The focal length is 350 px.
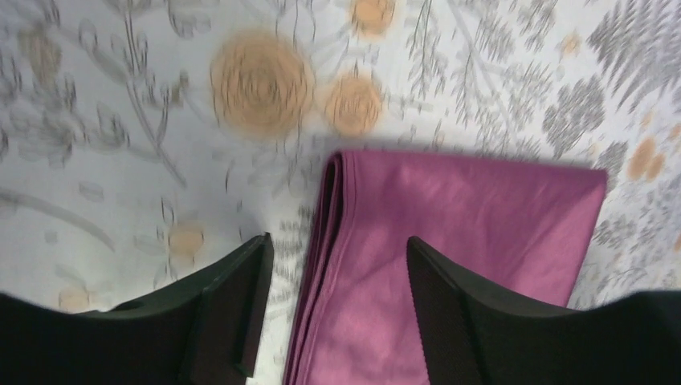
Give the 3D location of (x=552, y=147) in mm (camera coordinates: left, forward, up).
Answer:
(-145, 237, 33)

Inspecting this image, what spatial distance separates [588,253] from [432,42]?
11.46 inches

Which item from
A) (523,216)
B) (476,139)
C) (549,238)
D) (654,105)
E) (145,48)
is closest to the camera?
(145,48)

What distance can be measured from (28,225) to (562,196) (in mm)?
299

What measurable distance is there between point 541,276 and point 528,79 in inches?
6.33

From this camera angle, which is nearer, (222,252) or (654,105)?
(222,252)

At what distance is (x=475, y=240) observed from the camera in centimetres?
22.2

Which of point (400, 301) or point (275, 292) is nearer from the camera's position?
point (275, 292)

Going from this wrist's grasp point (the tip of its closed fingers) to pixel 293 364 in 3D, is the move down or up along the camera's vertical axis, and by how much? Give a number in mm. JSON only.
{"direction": "down", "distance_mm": 72}

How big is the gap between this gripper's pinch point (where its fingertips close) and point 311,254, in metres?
0.022

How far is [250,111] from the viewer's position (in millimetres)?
129

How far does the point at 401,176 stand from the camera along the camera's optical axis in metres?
0.173

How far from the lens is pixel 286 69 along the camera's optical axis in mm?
130

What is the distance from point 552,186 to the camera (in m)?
0.242

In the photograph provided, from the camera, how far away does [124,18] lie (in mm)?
102

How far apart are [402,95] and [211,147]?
0.088m

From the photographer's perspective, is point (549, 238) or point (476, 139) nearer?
point (476, 139)

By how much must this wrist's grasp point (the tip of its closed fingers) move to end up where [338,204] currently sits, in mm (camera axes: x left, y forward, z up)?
(0, 12, 15)

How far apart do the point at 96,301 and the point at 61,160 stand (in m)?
0.054

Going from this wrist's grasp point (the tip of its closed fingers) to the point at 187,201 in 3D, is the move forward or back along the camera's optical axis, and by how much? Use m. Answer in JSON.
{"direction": "back", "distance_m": 0.020}

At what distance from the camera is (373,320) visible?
206mm

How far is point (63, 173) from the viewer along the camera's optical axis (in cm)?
10.8

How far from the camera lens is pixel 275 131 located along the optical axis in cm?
13.6

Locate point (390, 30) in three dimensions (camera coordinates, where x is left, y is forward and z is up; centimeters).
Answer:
(-2.1, 14.6, 7.0)

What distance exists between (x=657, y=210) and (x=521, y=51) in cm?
33.6

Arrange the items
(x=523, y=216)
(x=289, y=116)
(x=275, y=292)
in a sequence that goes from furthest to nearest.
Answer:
(x=523, y=216) → (x=275, y=292) → (x=289, y=116)

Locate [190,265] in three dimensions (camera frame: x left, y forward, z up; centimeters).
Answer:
(6.1, 13.9, -2.8)
